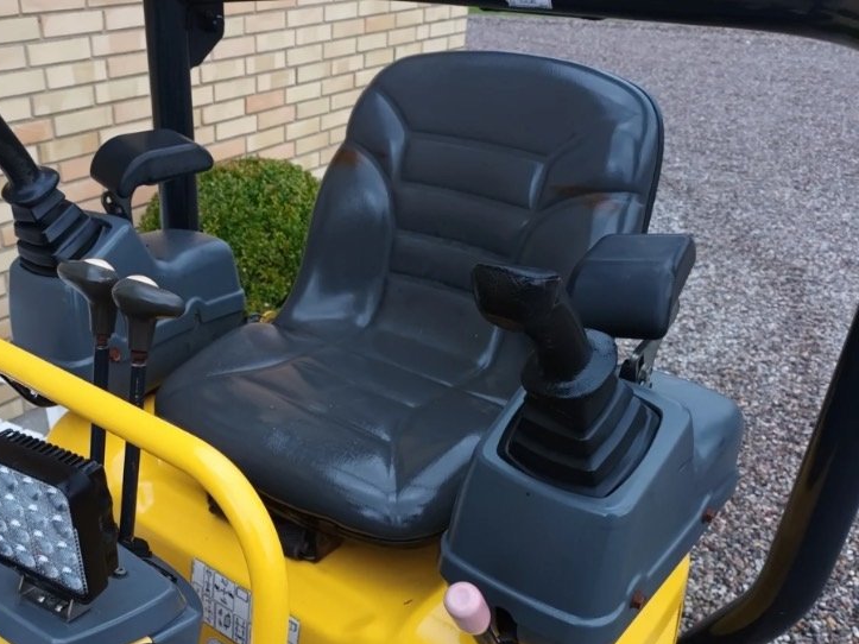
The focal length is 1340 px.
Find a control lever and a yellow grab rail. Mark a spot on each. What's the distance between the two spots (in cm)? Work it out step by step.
Control lever: at (140, 343), depth ≈ 132.5 cm
Yellow grab rail: at (137, 434), depth ≈ 120.6 cm
Difference across the image ≈ 9.1 cm
Depth difference = 132.5 - 120.6 = 11.9 cm
Total distance = √(difference across the image² + depth difference²) = √(9.1² + 11.9²) = 15.0 cm
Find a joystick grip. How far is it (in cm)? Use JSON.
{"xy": [535, 315], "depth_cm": 114.5}
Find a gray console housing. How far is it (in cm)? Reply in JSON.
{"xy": [587, 534], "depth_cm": 125.3}
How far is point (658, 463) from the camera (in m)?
1.292
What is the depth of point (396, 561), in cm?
166.3
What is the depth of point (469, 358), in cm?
183.9
